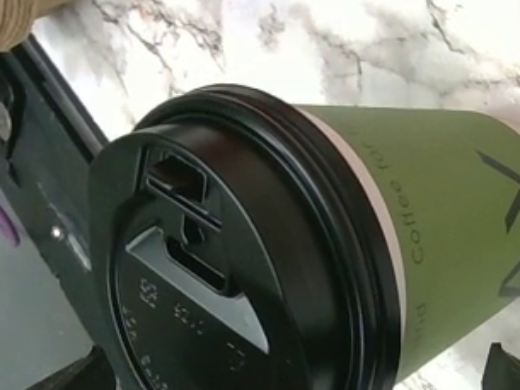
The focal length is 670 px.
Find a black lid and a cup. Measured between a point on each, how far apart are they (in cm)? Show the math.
Black lid: at (244, 271), depth: about 12.9 cm
Cup: at (290, 254), depth: about 12.4 cm
Gap across the image: about 1.0 cm
Depth gap = 12.9 - 12.4 = 0.5 cm
Distance = sqrt(gap across the image^2 + depth gap^2) = sqrt(1.0^2 + 0.5^2) = 1.1 cm
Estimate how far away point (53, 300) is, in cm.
54.6
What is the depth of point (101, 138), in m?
0.425
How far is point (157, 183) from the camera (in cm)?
14.0
